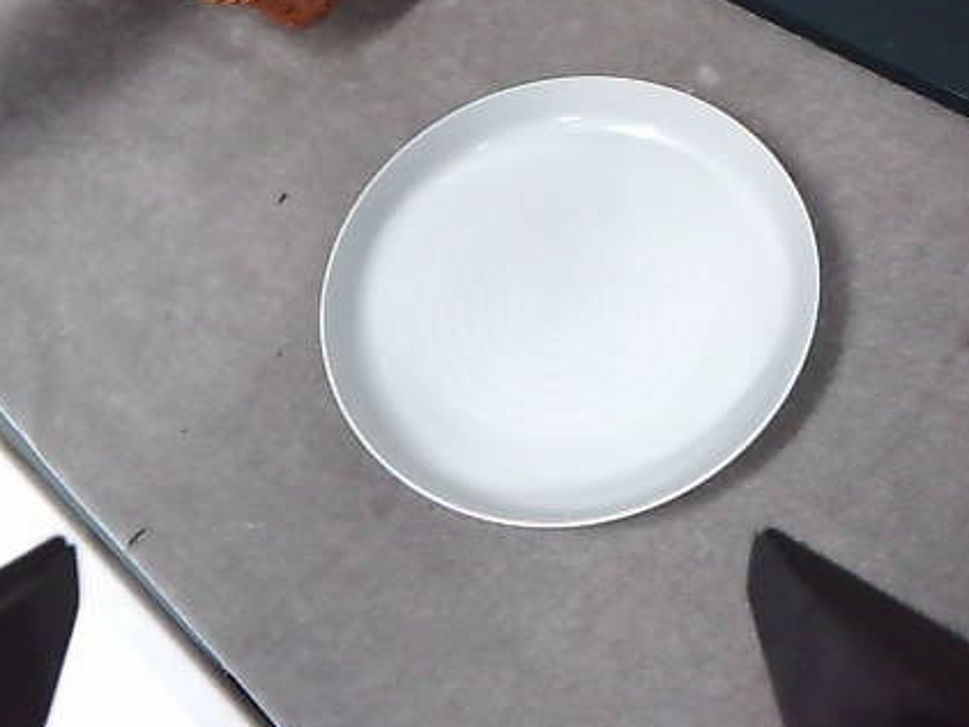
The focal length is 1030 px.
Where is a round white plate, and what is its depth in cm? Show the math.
Location: (567, 309)
Edges: (323, 302), (818, 302)
Apparent size = 818 - 323 = 495 px
Physical size ~ 18.4 cm
Depth = focal length * physical size / apparent size = 1030 * 18.4 / 495 = 38.3 cm
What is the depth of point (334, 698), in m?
0.365
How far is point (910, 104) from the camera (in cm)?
39.4
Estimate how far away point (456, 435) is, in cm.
38.7
